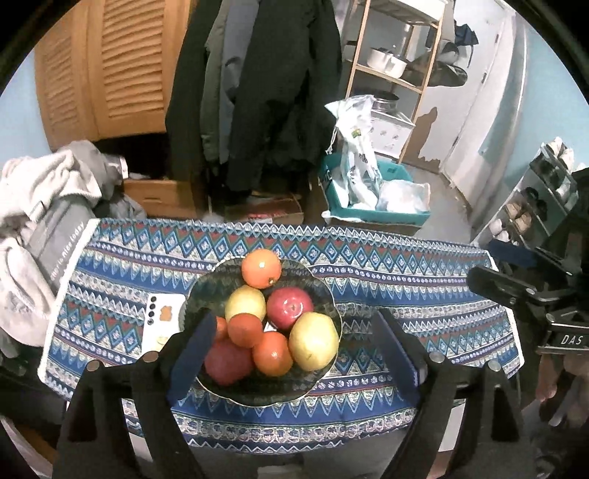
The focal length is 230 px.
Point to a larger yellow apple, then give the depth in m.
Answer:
(313,341), 0.264 m

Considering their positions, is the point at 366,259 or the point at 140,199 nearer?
the point at 366,259

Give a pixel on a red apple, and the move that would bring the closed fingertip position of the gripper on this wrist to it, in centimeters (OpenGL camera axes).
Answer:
(289,308), offset (-0.4, -5.2, -19.1)

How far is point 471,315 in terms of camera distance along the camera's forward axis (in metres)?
0.429

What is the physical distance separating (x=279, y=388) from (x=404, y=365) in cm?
25.5

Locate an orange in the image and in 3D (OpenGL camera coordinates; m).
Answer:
[261, 268], at (-0.048, -0.030, -0.336)

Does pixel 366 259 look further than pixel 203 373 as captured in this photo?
Yes

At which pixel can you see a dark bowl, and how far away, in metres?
(324, 291), 0.360 metres

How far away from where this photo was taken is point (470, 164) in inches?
53.76

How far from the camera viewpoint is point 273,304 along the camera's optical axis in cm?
32.7

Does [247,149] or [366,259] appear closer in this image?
[366,259]

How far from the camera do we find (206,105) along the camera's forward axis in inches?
17.86

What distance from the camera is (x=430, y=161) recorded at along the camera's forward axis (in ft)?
5.390

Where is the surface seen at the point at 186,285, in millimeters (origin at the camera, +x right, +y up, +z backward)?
(-197, -68, -381)

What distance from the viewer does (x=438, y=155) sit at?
157.9cm

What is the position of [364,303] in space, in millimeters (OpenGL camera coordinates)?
(132, -101, -393)

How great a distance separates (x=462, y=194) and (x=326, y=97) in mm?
1706

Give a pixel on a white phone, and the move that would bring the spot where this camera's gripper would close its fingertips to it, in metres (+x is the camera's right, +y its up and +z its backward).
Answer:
[161, 317], offset (-0.224, -0.083, -0.196)

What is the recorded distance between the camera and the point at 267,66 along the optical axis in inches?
15.15

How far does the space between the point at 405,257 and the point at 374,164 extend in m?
0.396

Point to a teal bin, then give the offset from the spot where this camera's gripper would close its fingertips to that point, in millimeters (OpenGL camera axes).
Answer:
(371, 214), offset (223, 132, -477)

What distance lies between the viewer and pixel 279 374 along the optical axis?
0.903 feet

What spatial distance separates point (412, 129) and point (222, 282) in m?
0.831
